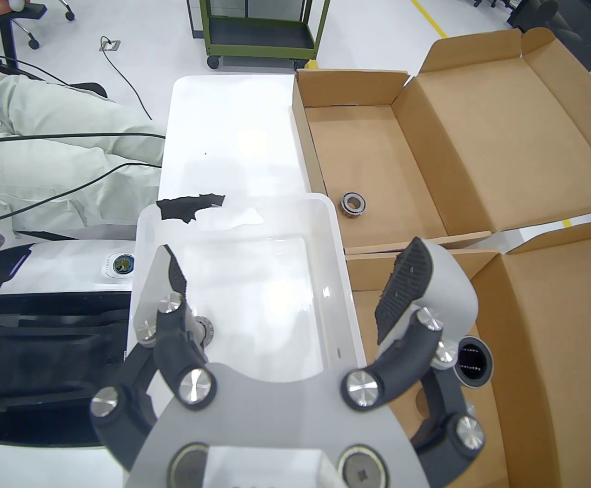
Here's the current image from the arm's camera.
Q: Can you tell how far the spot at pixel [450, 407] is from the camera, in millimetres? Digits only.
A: 70
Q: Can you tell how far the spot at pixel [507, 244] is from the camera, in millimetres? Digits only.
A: 270
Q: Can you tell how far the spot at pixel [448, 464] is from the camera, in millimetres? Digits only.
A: 57
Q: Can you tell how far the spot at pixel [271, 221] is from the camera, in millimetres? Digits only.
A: 269
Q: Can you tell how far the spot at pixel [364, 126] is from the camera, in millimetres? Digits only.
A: 399
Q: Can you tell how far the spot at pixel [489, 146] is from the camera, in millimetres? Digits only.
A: 313
